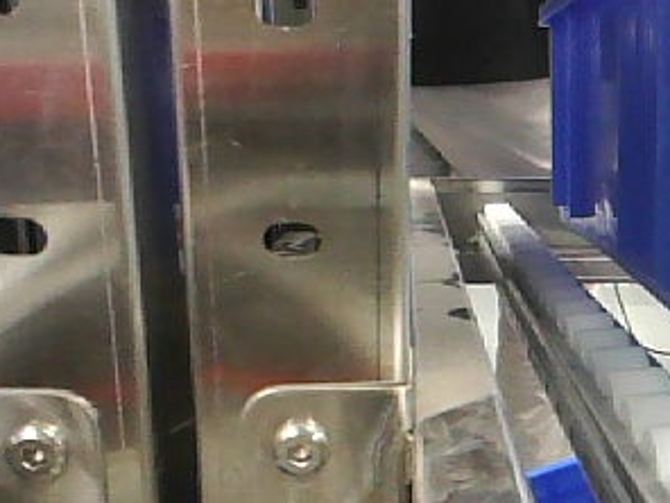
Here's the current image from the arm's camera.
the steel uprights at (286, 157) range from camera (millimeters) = 242
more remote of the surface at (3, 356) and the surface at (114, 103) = surface at (3, 356)
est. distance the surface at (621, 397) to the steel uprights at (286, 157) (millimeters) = 226
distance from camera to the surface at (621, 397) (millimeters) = 418
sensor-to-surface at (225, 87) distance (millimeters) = 241
